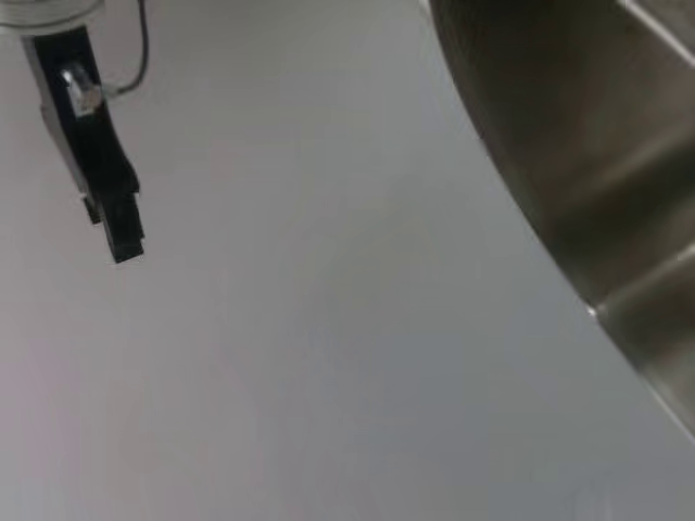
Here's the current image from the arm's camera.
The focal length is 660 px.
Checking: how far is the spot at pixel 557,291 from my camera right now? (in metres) About 0.443 m from the camera.
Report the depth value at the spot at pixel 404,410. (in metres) The spot at pixel 404,410 sits about 0.437 m away.
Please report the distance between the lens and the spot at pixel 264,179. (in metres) Somewhere near 0.436 m.
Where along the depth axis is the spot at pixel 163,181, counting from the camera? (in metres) Roughly 0.428 m.
